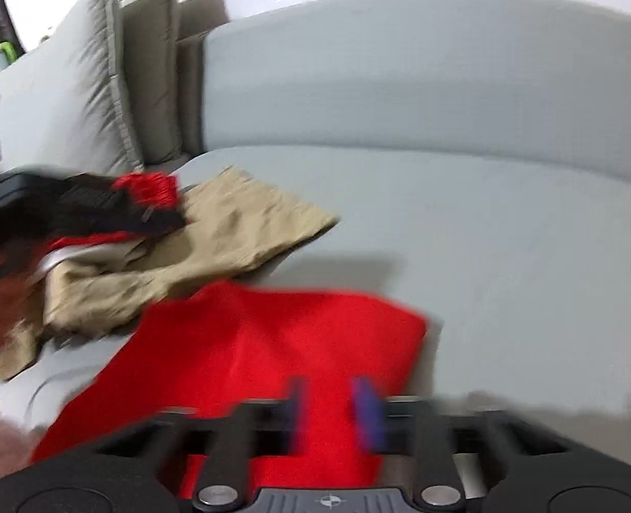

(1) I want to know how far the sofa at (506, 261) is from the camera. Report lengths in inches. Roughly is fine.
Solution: 13
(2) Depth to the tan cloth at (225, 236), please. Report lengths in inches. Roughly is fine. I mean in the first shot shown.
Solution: 17
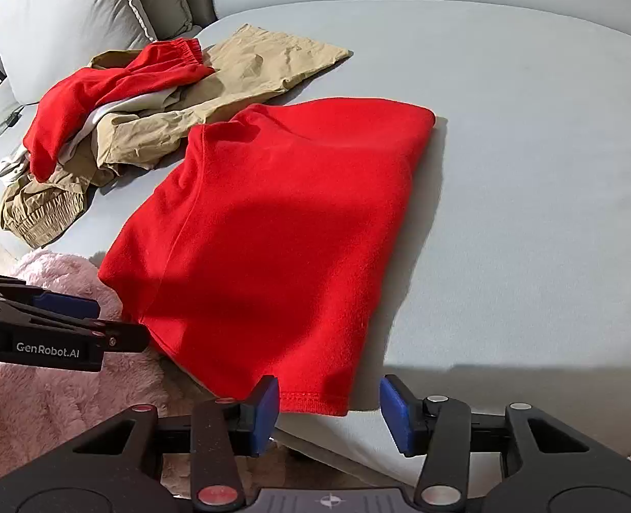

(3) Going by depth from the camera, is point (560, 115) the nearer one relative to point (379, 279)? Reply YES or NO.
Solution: NO
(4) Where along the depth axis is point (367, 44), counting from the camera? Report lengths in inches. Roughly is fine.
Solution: 17
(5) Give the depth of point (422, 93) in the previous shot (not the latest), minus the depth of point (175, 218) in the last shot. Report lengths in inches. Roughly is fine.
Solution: 10
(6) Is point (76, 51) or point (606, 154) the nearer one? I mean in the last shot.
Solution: point (606, 154)
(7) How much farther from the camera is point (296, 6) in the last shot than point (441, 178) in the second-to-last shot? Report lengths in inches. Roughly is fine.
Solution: 5
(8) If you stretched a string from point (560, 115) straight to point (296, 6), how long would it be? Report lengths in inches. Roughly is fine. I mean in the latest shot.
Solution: 20
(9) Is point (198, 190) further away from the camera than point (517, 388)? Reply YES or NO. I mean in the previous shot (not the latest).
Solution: YES
